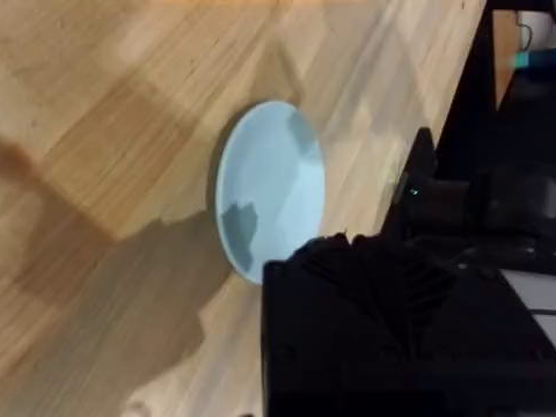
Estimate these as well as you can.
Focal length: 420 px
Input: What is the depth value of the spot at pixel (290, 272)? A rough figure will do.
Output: 16 centimeters.
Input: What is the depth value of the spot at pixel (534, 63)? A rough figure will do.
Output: 221 centimeters.
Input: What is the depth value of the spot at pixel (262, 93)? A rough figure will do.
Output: 26 centimeters.
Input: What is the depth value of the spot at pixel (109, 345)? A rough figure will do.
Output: 18 centimeters.
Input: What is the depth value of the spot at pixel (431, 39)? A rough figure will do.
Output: 52 centimeters.
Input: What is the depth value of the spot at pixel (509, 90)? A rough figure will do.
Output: 217 centimeters.
